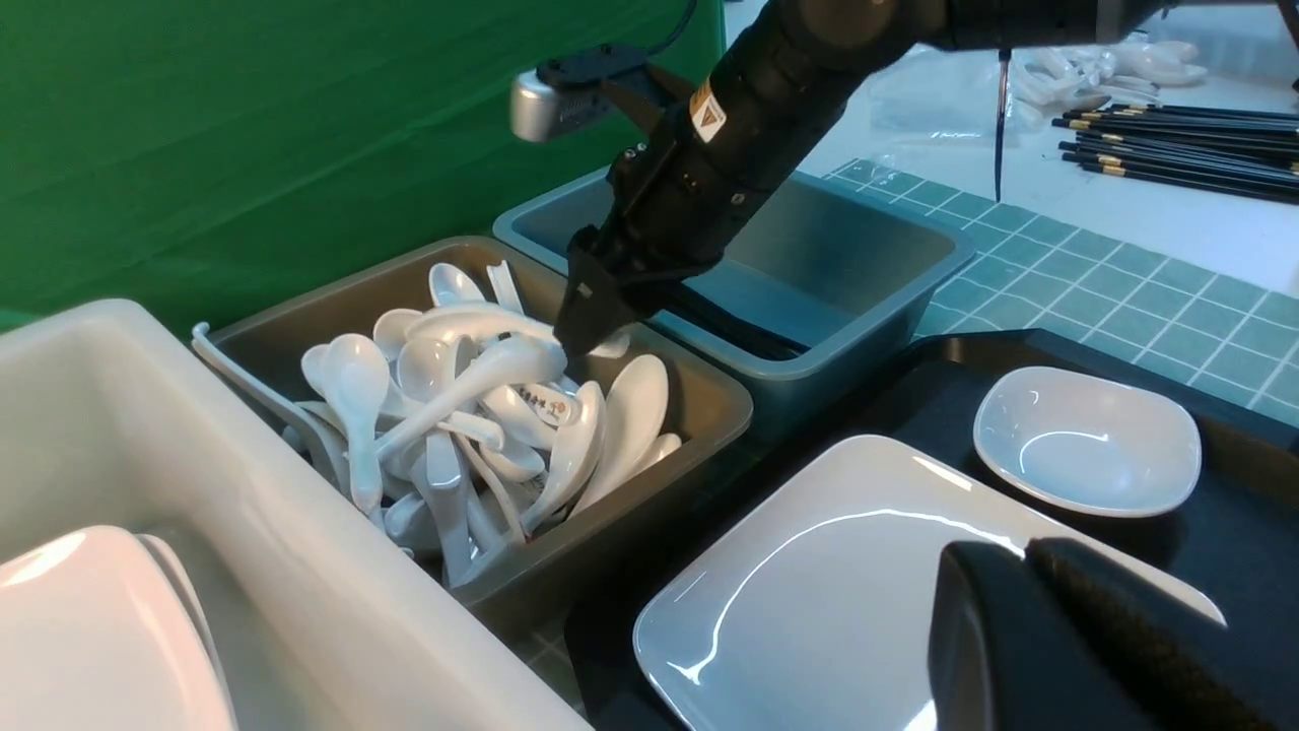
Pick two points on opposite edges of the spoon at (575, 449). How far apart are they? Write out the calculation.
Physical size ≈ 7.9 cm
Edges: (547, 517), (600, 392)
Size in pixels = √((600 - 547)² + (517 - 392)²) = 136 px
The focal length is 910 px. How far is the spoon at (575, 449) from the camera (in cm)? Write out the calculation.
Depth = focal length · physical size / size in pixels = 910 · 7.9 / 136 = 52.9 cm
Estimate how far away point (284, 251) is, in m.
0.614
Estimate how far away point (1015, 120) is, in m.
1.046
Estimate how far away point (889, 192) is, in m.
0.917
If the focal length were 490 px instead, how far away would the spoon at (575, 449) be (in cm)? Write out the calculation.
Depth = focal length · physical size / size in pixels = 490 · 7.9 / 136 = 28.5 cm
